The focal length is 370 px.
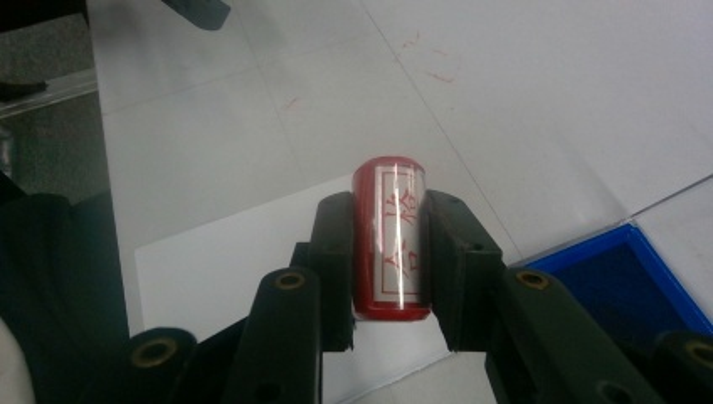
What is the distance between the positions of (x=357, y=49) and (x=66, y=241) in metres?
0.262

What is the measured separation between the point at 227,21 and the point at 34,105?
45.20 inches

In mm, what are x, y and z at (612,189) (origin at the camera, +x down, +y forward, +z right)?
(-8, 208, 148)

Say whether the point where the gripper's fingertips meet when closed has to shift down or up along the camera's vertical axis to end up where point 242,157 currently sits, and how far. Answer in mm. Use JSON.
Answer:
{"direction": "up", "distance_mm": 36}

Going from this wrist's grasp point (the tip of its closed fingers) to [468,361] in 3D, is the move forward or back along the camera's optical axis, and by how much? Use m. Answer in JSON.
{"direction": "forward", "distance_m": 0.057}

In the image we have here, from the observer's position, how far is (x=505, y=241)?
195 mm

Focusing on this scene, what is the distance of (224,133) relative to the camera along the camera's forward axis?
0.227 meters

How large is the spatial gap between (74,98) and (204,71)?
1104mm

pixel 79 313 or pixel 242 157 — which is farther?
pixel 79 313

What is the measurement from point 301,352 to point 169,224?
0.175 meters

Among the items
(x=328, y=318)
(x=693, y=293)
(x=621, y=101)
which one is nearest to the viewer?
(x=328, y=318)

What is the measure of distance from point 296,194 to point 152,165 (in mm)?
91

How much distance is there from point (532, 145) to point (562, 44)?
0.096 m

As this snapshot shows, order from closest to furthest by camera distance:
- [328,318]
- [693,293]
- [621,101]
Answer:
[328,318] → [693,293] → [621,101]

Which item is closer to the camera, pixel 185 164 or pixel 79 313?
pixel 185 164

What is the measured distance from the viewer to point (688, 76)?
24.5cm

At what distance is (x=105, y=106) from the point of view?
23.7cm

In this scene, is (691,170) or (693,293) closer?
(693,293)

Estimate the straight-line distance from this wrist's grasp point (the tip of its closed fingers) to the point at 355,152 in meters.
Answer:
0.115

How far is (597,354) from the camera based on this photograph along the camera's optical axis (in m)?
0.052

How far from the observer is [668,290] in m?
0.167

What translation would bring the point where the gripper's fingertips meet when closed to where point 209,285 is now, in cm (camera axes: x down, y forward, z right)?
(3.4, 7.2, -8.3)

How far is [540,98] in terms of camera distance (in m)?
0.237

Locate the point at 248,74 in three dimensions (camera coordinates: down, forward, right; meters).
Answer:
(-0.087, 0.248, -0.073)

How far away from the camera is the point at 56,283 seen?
26.1 centimetres

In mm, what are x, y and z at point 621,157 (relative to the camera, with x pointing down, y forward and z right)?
(-27, 217, 160)

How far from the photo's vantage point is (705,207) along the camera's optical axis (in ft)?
0.663
